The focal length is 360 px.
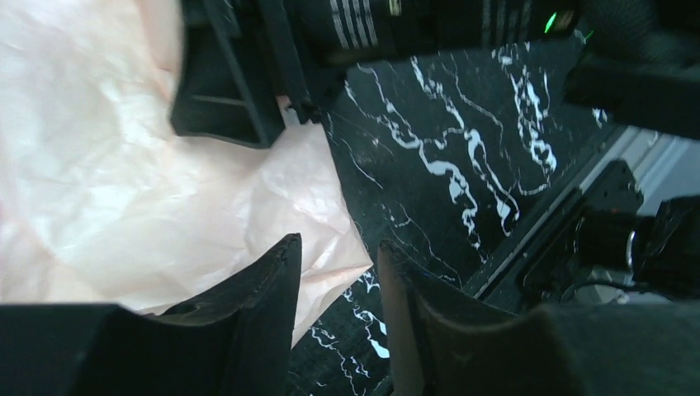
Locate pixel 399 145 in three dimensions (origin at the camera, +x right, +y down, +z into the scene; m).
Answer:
(0.047, -0.047, 0.303)

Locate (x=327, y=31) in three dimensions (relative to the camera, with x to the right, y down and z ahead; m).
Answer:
(-0.007, -0.070, 0.146)

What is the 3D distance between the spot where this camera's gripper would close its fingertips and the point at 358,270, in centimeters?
13.5

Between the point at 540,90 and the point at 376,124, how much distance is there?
7.56 inches

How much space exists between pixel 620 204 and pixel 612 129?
0.09 metres

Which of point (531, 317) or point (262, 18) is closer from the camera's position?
point (531, 317)

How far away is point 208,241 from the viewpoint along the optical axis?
23.0 centimetres

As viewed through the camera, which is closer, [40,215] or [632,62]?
[632,62]

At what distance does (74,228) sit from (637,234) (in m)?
0.45

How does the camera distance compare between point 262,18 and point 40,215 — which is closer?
point 262,18

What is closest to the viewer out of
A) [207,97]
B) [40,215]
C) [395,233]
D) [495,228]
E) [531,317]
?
[531,317]

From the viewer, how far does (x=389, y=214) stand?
0.997 feet

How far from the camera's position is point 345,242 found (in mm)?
271

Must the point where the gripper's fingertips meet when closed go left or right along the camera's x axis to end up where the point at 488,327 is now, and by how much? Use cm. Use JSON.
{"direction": "right", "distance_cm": 1.9}

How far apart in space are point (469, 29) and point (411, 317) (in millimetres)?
108

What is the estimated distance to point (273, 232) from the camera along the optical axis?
24.5 centimetres

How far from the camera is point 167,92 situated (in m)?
0.23

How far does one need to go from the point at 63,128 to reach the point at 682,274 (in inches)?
17.49

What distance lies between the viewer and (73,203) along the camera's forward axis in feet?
0.68

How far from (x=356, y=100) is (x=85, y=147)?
18.7 centimetres

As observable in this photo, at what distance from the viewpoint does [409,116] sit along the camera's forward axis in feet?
1.00

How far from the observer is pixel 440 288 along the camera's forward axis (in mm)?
90

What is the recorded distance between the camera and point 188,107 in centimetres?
19.7

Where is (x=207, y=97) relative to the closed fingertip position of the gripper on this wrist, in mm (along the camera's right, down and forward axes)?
(-68, -71, 34)

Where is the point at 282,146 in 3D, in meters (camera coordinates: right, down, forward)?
(-0.042, -0.038, 0.247)

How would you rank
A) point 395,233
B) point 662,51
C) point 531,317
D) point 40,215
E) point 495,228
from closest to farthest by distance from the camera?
point 531,317 → point 662,51 → point 40,215 → point 395,233 → point 495,228

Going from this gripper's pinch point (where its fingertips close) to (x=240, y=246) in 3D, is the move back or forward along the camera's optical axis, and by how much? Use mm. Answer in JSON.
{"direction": "forward", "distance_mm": 88}
